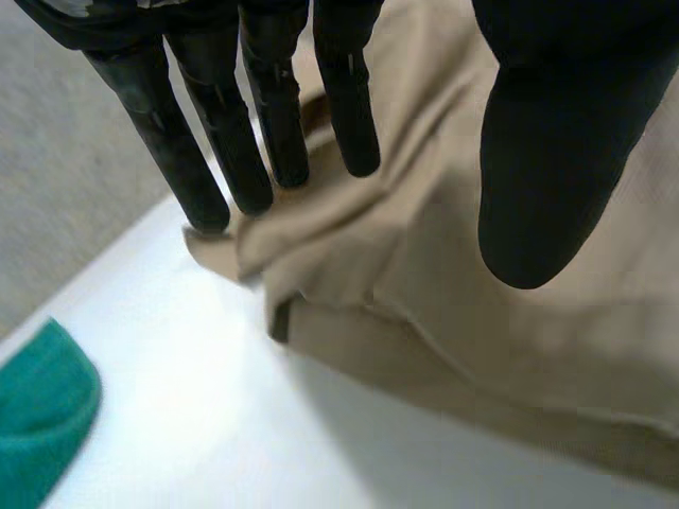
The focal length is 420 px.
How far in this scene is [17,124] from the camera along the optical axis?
550 millimetres

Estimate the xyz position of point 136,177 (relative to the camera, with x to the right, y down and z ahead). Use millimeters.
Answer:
(-314, -124, 637)

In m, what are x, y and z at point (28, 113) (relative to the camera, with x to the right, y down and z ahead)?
(-0.418, -0.193, 0.552)

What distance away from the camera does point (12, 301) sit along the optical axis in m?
0.605

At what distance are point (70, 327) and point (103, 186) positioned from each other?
0.260m

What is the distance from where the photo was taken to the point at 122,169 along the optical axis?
2.050ft

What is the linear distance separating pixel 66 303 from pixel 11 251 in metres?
0.128

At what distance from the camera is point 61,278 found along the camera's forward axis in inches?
24.63

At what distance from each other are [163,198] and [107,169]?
0.088 meters

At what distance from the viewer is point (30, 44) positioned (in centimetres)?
53.4

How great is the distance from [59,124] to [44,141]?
3.2 cm

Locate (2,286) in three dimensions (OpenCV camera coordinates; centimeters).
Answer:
(-48.6, 4.2, 59.4)

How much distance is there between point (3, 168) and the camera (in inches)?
21.88

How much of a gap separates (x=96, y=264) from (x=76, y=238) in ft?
0.221

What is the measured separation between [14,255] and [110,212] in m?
0.139

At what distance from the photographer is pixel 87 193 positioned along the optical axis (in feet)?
2.006

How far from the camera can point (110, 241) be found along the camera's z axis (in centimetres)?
64.1

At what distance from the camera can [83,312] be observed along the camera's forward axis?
0.457m
